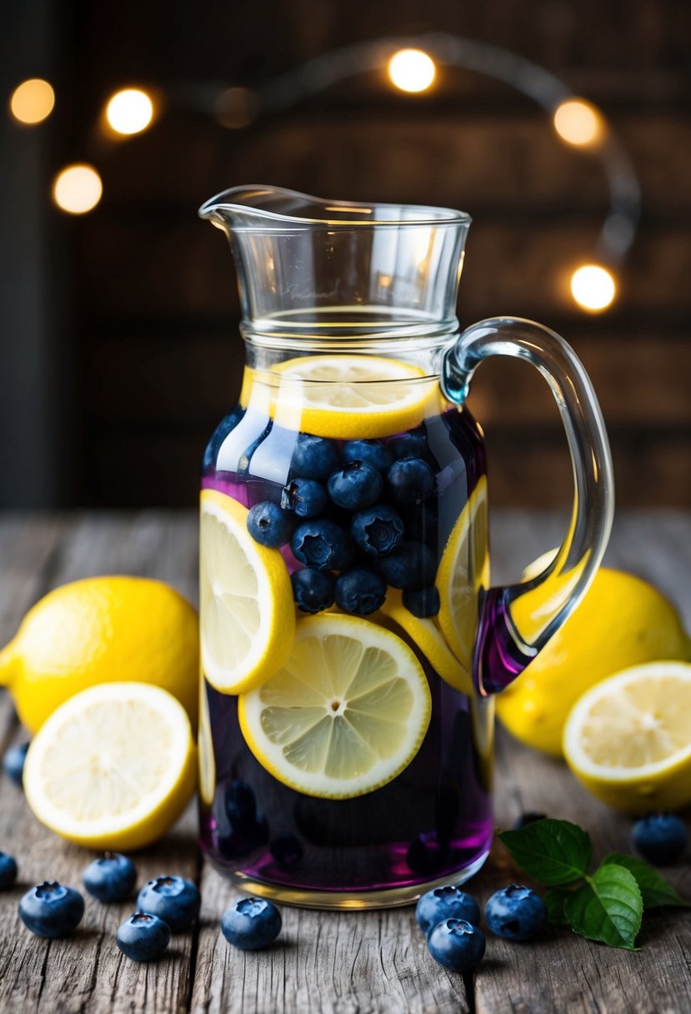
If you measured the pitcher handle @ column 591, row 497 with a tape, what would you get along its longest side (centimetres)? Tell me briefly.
Roughly 11.6 centimeters at its longest.
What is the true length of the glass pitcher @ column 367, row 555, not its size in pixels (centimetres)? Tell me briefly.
Approximately 21.9 centimeters.
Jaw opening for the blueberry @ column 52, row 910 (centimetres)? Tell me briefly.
I'd say 2.0 centimeters.
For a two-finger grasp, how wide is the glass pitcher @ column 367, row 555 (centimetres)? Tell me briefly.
About 12.2 centimeters, judging by the image.
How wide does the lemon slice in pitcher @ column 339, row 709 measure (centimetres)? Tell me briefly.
Something like 5.8 centimeters.
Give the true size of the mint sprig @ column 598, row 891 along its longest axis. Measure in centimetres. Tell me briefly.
My estimate is 6.2 centimeters.
